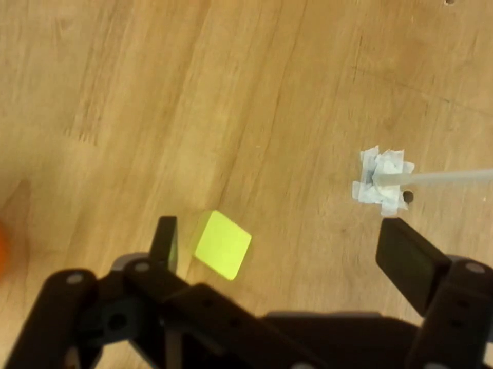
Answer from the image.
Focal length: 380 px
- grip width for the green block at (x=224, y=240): 28 mm
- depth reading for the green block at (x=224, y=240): 216 mm
